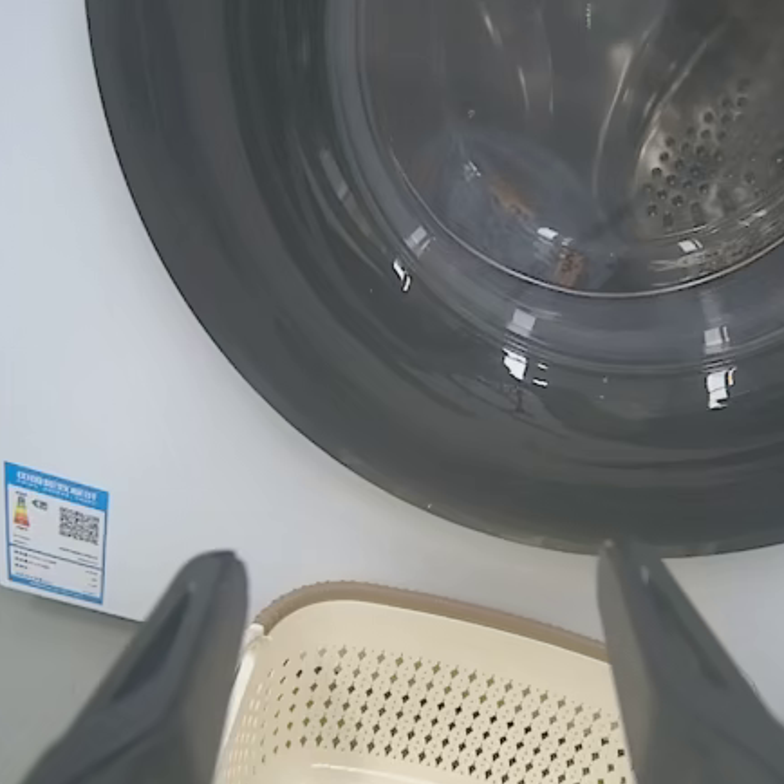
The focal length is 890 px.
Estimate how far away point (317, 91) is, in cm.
39.4
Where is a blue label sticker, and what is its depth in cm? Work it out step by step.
Location: (56, 512)
Edges: (7, 530), (106, 537)
Size in the image = √((106 − 7)² + (537 − 530)²) = 99 px
Actual size ≈ 6.4 cm
Distance from the camera = focal length × actual size / size in the image = 890 × 6.4 / 99 = 57.5 cm
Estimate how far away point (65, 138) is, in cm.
40.7
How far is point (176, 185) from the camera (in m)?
0.382
